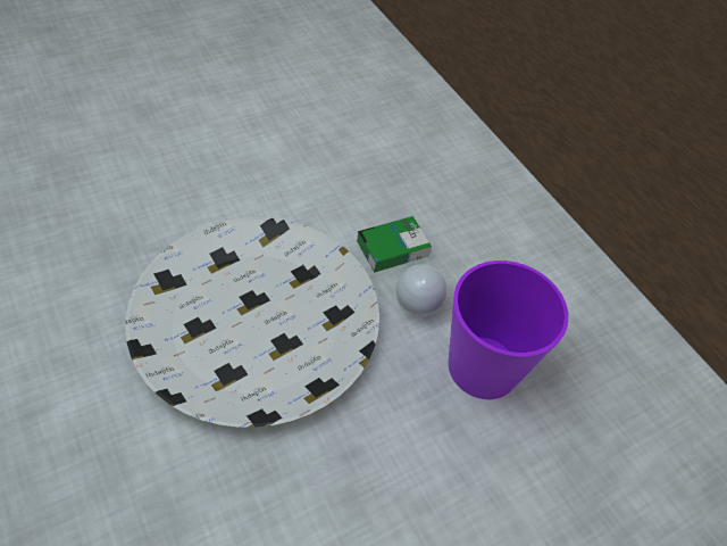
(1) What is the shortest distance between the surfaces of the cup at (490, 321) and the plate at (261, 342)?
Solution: 56 mm.
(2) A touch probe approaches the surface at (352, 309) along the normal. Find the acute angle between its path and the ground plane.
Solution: 68 degrees.
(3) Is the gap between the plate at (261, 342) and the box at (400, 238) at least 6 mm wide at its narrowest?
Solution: Yes.
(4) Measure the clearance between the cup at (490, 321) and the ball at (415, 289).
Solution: 24 mm.
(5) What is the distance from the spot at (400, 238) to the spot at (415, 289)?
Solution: 75 mm.
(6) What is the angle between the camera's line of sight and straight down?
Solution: 38 degrees.
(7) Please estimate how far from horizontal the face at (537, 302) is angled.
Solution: 82 degrees.
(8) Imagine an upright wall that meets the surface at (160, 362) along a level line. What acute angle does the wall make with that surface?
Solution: 68 degrees.
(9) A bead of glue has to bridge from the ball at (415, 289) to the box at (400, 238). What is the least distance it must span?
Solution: 23 mm.
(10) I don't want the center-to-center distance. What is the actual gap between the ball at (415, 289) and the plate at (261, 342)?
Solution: 16 mm.
